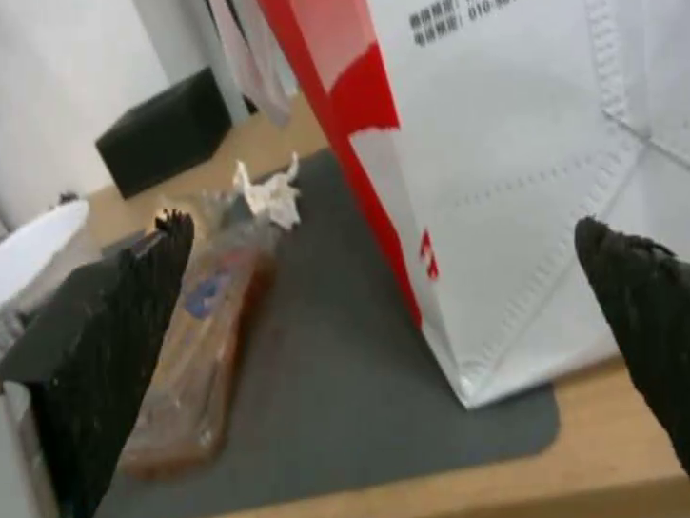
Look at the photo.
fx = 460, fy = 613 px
(1) Can you tell me whether the point at 139,93 or the point at 244,409 is closer to the camera?
Solution: point at 244,409
(2) How much more distant than the point at 423,386 is the point at 82,166 in cm? Leave out the unit.
Solution: 71.1
(3) How far away does the point at 166,488 sit from the point where this was shot in cm? Leave out the unit.
Solution: 32.7
(4) distance camera the point at 482,301
(Unit: cm) Leave out the unit.
Solution: 23.8
(5) distance from camera to the point at 509,345 in cm? Leave out the unit.
Solution: 24.5
(6) Could you tell me how far apart the point at 244,409 and the point at 166,488 really are in cm? Leave out the unit.
Solution: 6.5
